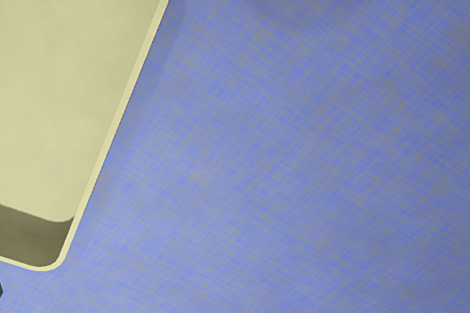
### How far do the fingertips need to slide left or right to match up with the surface at 354,158 (millimetres)? Number only. Positive means right.
+110

### Along the approach direction, how far must the gripper still advance to reach the tray @ 39,75 (millimetres)? Number only.
279

### does the gripper need to shift left to line up with the tray @ 39,75
Answer yes or no.
Yes

### how much left or right till im lined up with the surface at 357,245
Give it in millimetres. Number only. Use signs: + is right.
+127

### The distance from the gripper fingertips to the surface at 52,144 is what (millimetres)? Number only.
348

### Along the line the hand is pointing, how far ahead of the fingertips does the surface at 357,245 lie (millimetres)? Number only.
290

